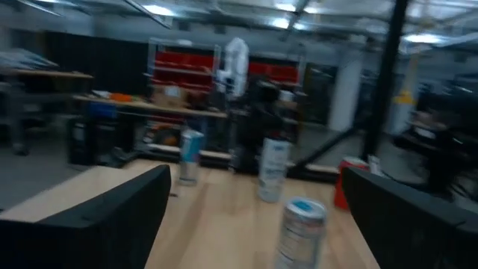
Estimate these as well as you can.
Operator: How long is the white can seen at (274, 157) in actual size in cm?
Robot: Roughly 15.7 centimeters.
Operator: I'm curious how wide the white can seen at (274, 157) is. [cm]
Robot: Roughly 6.3 centimeters.
Operator: Need to know the nearer one: the black frame rod seen at (382, 93) or the white can seen at (274, 157).
Robot: The white can.
